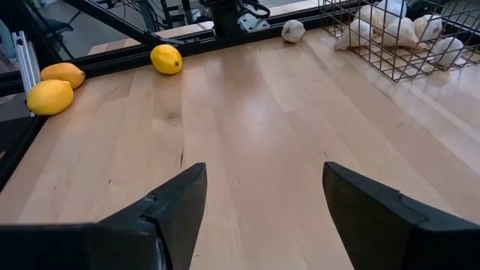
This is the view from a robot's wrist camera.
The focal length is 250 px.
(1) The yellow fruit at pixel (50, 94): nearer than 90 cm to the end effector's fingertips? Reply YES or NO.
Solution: YES.
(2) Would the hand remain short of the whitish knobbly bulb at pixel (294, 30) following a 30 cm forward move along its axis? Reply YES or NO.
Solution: YES.
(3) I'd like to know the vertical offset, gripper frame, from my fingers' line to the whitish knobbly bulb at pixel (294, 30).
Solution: 7.9 cm up.
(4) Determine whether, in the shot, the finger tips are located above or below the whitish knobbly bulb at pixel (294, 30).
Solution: Below.
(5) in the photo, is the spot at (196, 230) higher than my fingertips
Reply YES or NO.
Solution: NO.
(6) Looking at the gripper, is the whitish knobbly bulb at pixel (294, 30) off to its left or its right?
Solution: Right.
